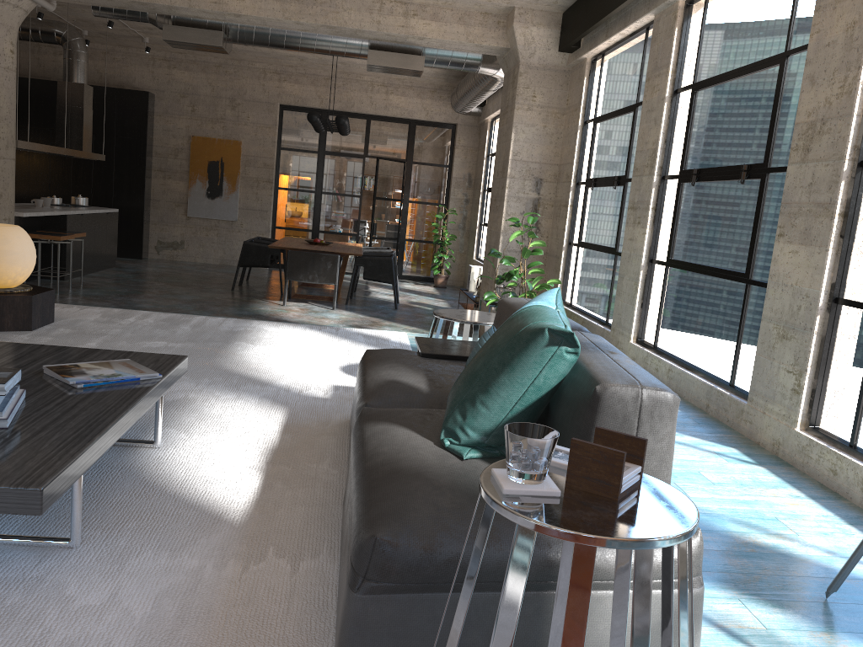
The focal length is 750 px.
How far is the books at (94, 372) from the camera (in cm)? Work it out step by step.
Opposite edges: (49, 375), (149, 368)
Real size ≈ 36.9 cm
Size in pixels = sqrt((149 - 49)^2 + (375 - 368)^2) = 100 px
Distance from the camera = focal length * real size / size in pixels = 750 * 36.9 / 100 = 276.8 cm
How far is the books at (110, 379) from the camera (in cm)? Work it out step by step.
Opposite edges: (63, 382), (160, 375)
Real size ≈ 35.9 cm
Size in pixels = sqrt((160 - 63)^2 + (382 - 375)^2) = 97 px
Distance from the camera = focal length * real size / size in pixels = 750 * 35.9 / 97 = 277.6 cm
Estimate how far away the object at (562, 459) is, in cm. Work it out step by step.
Opposite edges: (506, 451), (643, 460)
Real size ≈ 23.6 cm
Size in pixels = sqrt((643 - 506)^2 + (460 - 451)^2) = 137 px
Distance from the camera = focal length * real size / size in pixels = 750 * 23.6 / 137 = 129.2 cm
